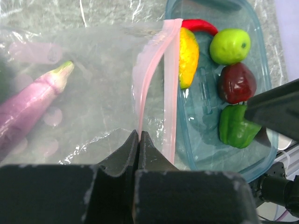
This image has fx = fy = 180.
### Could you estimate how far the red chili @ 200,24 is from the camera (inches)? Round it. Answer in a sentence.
The range from the camera to the red chili @ 200,24 is 15 in.

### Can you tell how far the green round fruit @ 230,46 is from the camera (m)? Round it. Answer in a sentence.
The green round fruit @ 230,46 has a depth from the camera of 0.36 m.

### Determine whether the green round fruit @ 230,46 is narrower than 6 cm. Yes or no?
No

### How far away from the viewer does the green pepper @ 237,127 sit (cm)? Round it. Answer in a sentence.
Relative to the camera, the green pepper @ 237,127 sits at a depth of 37 cm.

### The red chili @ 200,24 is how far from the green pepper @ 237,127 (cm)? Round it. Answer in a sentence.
The estimated distance from the red chili @ 200,24 to the green pepper @ 237,127 is 23 cm.

